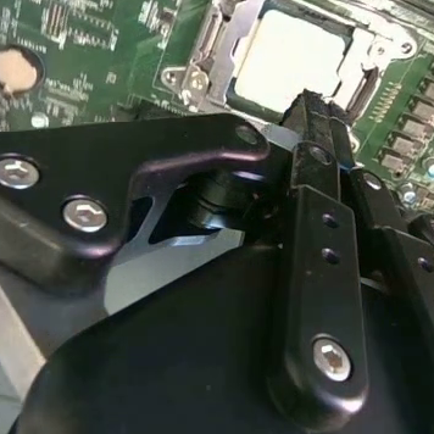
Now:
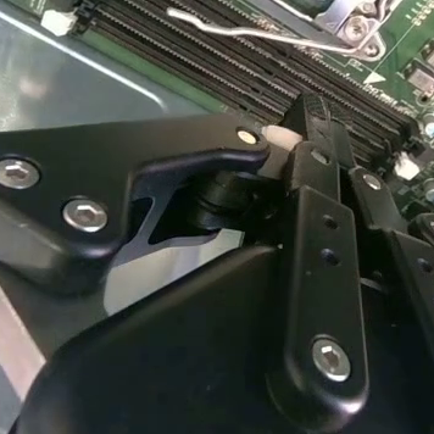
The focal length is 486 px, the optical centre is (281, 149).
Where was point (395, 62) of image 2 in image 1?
[369, 151]
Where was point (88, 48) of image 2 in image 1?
hidden
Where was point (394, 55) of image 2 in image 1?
[367, 146]
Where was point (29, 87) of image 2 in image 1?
hidden
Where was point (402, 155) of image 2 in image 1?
hidden
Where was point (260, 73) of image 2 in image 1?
hidden
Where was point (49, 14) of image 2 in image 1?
hidden
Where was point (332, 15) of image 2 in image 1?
hidden
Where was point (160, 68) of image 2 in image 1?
hidden
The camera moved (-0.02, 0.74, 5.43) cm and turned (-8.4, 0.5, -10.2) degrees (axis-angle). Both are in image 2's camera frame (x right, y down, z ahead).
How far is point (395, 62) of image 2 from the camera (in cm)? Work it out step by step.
Same point in image 1: (369, 151)
Lens distortion: small
Without the rotation = (369, 151) rotated by (8.4, -0.5, 10.2) degrees = (370, 95)
Disparity in y = 95 − 62 = 33 px
Pixels from centre = 95 − 149 = -54 px
Depth = (focal length × move down − pixels from centre × move ahead) ÷ disparity = (486 × 0.74 − (-54) × 5.43) ÷ 33 = (359.64 − (-293.22)) ÷ 33 = 652.86 ÷ 33 = 19.8 cm
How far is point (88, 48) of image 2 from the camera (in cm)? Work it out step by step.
Same point in image 1: hidden, so can't triangulate
Depth ≈ 19.4 cm
